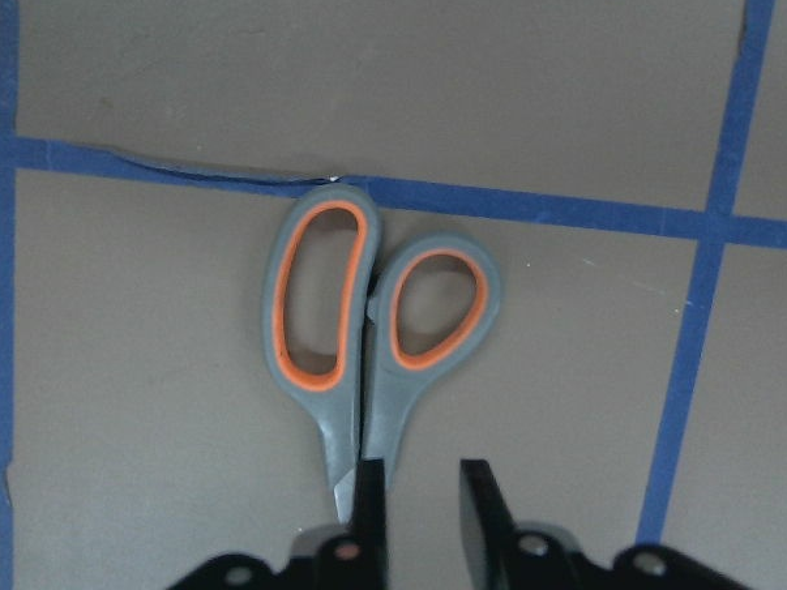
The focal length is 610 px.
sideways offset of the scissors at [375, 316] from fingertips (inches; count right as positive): -0.5
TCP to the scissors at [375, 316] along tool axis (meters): 0.050
